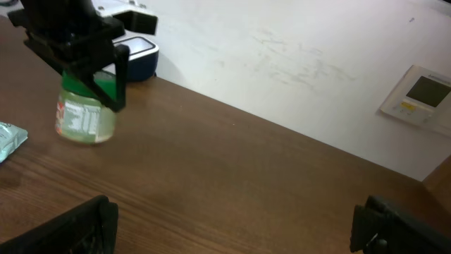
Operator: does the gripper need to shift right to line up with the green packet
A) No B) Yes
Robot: A) No
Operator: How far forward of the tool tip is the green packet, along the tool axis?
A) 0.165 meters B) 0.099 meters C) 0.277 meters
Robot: A) 0.165 meters
